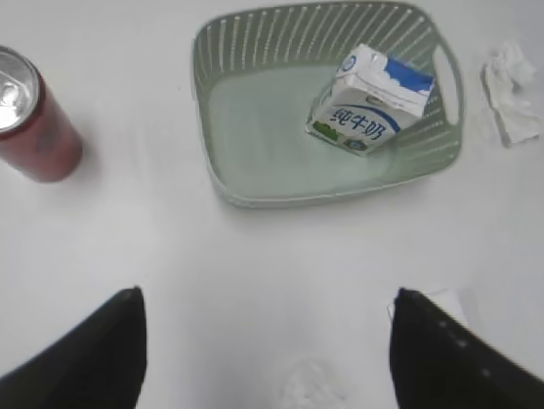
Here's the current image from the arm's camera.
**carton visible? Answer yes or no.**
Yes.

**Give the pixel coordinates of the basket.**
x=248, y=162

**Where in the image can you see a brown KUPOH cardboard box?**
Can't see any brown KUPOH cardboard box.

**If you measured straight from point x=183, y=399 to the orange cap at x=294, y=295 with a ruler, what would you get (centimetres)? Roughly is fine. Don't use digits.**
Orange cap not found.

